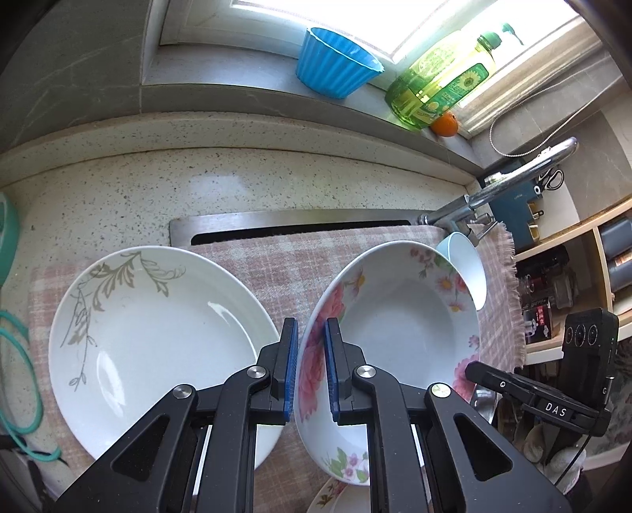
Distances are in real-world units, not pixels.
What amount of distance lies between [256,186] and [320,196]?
87mm

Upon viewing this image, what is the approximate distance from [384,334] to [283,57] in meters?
0.366

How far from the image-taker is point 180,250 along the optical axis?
5.95 inches

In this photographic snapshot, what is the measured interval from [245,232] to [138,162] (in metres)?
0.155

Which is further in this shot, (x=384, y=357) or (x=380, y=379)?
(x=384, y=357)

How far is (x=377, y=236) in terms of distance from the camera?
0.294 metres

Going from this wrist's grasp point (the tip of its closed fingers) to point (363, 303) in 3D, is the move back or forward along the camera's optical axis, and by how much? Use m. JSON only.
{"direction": "forward", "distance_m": 0.026}

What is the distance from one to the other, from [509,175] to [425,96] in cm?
17.6

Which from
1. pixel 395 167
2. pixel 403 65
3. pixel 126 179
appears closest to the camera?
pixel 126 179

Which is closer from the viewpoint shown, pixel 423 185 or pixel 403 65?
pixel 403 65

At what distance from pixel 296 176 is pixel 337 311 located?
8.60 inches

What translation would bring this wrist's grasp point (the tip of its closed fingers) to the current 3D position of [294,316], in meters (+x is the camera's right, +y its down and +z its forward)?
(-0.014, 0.013, 0.076)

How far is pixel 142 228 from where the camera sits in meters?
0.193

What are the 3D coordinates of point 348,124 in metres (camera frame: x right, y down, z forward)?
(0.053, -0.194, 0.303)

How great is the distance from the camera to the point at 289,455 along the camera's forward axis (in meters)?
0.160

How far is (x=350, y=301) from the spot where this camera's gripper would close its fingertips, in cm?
3.0

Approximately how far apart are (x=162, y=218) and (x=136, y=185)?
0.177 ft

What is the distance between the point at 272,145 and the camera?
0.949ft

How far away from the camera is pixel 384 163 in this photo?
1.324 feet

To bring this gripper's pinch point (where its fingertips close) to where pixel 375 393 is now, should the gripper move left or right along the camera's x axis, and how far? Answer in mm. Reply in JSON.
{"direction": "right", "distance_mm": 21}

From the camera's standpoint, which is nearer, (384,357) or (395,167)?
(384,357)

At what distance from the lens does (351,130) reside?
1.030ft

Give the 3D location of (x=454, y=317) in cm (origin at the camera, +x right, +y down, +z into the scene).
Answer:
(12.6, 4.9, 18.3)

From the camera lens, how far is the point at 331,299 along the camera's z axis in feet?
0.415

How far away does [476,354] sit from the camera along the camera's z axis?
0.171 m

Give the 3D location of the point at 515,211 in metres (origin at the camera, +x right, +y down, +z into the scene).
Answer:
(0.591, -0.144, 0.508)

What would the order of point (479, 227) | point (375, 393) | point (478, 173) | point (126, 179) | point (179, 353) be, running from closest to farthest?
point (375, 393) → point (179, 353) → point (126, 179) → point (479, 227) → point (478, 173)
